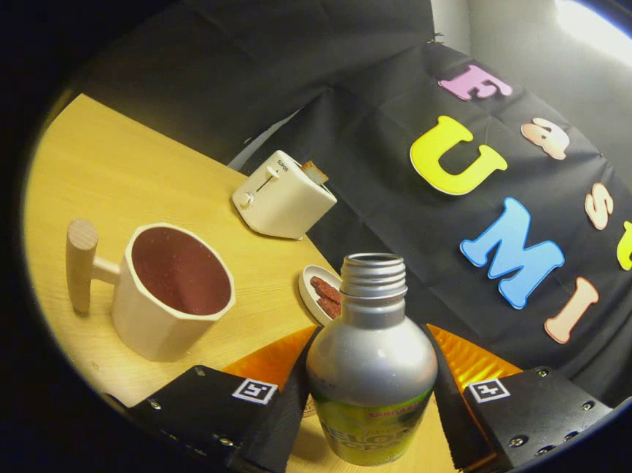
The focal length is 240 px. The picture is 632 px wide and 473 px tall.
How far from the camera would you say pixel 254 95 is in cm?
85.8

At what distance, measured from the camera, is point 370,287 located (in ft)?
0.311

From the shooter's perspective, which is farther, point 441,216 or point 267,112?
point 267,112

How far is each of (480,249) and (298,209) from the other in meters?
0.557

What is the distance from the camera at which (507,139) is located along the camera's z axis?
61.8 cm

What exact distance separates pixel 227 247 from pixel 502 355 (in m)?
0.868

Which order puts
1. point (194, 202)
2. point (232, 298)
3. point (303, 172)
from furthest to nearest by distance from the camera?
1. point (303, 172)
2. point (194, 202)
3. point (232, 298)

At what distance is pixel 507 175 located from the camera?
0.603 m

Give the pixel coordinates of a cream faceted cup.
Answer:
(172, 292)

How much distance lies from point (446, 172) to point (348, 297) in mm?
772

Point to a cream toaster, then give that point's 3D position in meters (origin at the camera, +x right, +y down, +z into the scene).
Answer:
(282, 196), at (-0.068, -0.090, 0.464)

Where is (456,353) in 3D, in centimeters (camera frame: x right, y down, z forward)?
(6.5, 6.8, 8.9)

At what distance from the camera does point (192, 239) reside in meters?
0.165

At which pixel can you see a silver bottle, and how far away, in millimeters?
(372, 361), 85 millimeters

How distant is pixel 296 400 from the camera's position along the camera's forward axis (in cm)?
7.8

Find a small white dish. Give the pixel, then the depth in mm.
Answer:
(318,294), 409 mm

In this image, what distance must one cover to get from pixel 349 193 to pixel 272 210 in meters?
0.396

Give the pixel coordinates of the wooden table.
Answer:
(136,176)

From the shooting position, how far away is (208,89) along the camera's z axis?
74.2 centimetres

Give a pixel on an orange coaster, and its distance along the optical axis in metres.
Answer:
(267, 361), 0.100 metres

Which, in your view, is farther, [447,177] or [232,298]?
[447,177]

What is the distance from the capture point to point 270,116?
0.977 metres

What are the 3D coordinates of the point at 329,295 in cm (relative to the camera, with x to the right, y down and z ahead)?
(2.2, 12.3, 42.0)
